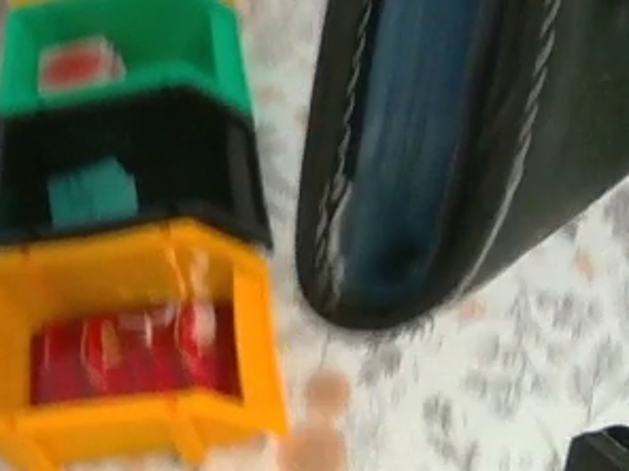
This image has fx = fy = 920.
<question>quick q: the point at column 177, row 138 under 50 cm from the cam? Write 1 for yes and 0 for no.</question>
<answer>0</answer>
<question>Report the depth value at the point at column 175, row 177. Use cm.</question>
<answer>About 67.6 cm</answer>
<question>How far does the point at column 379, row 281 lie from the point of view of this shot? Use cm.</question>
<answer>About 9.1 cm</answer>
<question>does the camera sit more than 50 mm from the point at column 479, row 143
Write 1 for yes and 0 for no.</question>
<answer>1</answer>
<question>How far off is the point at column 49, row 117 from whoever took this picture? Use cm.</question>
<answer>About 62.9 cm</answer>
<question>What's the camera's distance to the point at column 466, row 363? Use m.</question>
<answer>About 0.574 m</answer>
